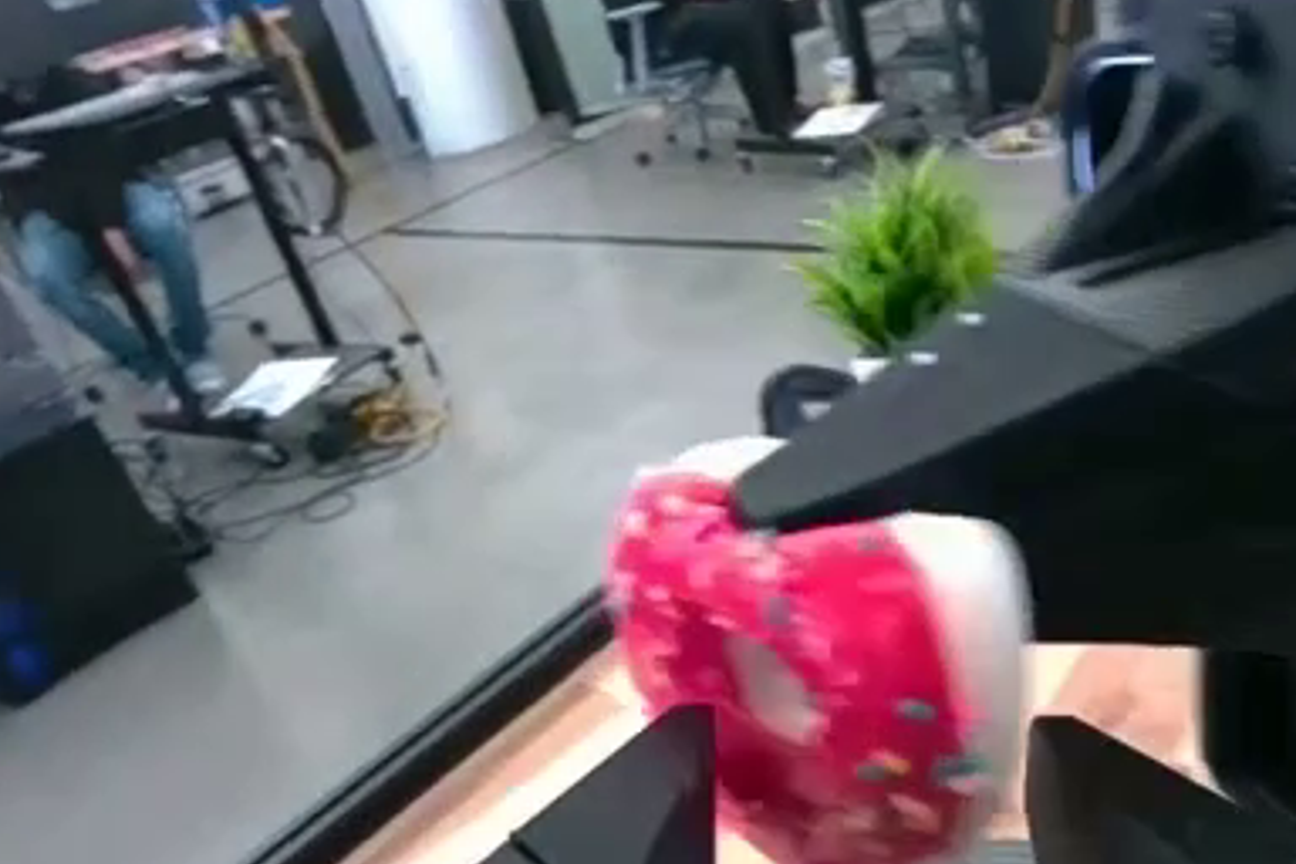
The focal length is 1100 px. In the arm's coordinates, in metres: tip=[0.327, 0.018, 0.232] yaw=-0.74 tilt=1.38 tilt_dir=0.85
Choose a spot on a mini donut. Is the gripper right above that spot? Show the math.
Mini donut: pixel (811, 710)
Where the gripper would land: (887, 759)
Offset right in the picture ≈ -0.007 m
Offset up in the picture ≈ -0.006 m, ignoring height (the point only appears above the landing spot because of the viewpoint)
Picture right, in the arm's axes = (cos(yaw), sin(yaw)) = (cos(-0.74), sin(-0.74)) = (0.738, -0.674)
Picture up, in the arm's axes = (-sin(yaw), cos(yaw)) = (0.674, 0.738)
Move = offset right × picture right + offset up × picture up = -0.007 × (0.738, -0.674) + (-0.006) × (0.674, 0.738) = (-0.009, 0.000) m
Target = tip + move = (0.327, 0.018) + (-0.009, 0.000) = (0.318, 0.018) m
Distance to move = √((-0.009)² + 0.000²) = 0.009 m
Lined up (within 0.02 m)? 0.009 < 0.02, so yes
